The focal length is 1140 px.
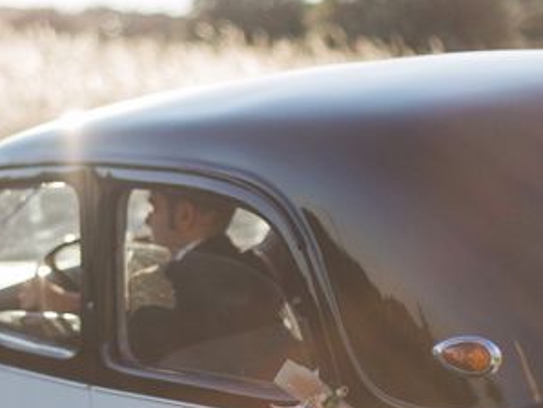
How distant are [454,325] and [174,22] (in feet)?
174

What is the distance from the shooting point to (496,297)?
89.0 inches

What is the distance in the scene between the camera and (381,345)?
234cm

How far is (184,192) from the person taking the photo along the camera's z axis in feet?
8.99

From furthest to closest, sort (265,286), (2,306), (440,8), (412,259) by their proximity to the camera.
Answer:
(440,8), (2,306), (265,286), (412,259)

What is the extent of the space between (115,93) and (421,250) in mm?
10985

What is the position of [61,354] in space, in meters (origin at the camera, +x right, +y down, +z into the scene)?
(-0.57, 0.41, 3.05)

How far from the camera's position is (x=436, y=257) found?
2.31 metres

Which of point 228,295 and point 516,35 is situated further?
point 516,35

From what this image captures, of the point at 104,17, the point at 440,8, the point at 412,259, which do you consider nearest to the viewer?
the point at 412,259

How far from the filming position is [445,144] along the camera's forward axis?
96.5 inches

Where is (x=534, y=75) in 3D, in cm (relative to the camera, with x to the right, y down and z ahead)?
(63, -31, 282)

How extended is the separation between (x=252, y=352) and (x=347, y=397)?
44 centimetres

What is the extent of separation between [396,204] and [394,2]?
78.6 ft

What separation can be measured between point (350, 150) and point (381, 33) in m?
23.5

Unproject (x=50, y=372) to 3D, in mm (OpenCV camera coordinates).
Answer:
(-604, 460, 3078)

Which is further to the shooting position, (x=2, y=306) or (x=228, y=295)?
(x=2, y=306)

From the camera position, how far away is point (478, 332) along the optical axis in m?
2.24

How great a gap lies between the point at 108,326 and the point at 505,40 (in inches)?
989

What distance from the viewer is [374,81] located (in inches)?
112

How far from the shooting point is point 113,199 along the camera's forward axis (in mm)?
2955

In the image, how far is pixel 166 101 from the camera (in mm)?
3135

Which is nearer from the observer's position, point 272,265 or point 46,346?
point 272,265
